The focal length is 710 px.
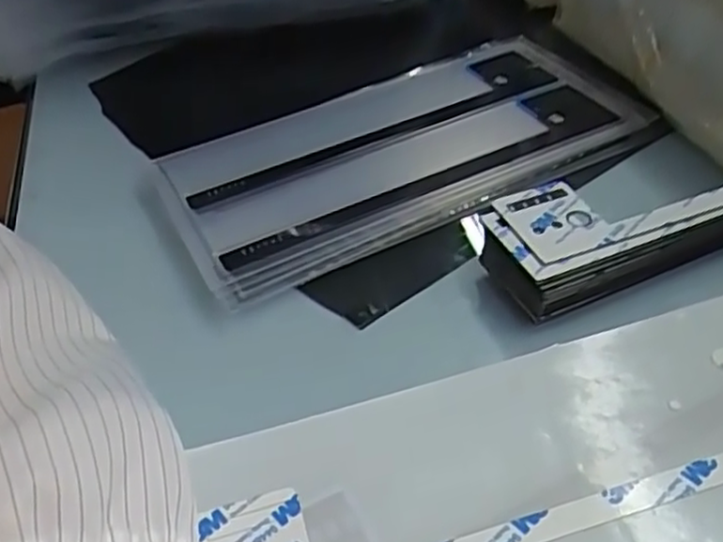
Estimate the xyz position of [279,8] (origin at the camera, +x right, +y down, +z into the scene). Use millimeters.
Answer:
(-55, -176, 478)

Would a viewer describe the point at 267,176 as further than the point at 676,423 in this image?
Yes

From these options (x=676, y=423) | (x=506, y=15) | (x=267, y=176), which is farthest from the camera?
(x=506, y=15)

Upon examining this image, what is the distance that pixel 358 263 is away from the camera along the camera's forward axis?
1.053 feet

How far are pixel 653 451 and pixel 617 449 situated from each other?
12 mm

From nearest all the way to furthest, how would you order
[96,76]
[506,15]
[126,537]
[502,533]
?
1. [126,537]
2. [502,533]
3. [96,76]
4. [506,15]

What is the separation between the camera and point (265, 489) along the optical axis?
241 mm

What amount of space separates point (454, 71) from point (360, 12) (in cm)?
12.7

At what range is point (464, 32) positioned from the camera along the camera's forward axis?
0.54m

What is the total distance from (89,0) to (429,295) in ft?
0.93

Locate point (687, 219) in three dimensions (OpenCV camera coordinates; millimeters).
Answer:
(134, -21, 294)

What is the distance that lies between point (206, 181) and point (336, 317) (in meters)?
0.11

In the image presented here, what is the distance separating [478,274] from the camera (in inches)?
12.41

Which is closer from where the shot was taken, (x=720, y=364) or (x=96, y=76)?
(x=720, y=364)

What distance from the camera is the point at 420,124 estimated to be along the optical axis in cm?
38.4

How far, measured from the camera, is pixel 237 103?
59.8cm

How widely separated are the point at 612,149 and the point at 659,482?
189mm

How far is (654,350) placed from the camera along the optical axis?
0.27 metres

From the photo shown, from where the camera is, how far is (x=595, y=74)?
44.4 centimetres

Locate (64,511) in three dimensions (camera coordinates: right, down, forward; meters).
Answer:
(-0.074, 0.060, 0.177)

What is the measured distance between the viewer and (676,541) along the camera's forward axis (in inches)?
8.62

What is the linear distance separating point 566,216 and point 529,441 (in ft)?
0.33

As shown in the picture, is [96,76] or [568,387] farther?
[96,76]
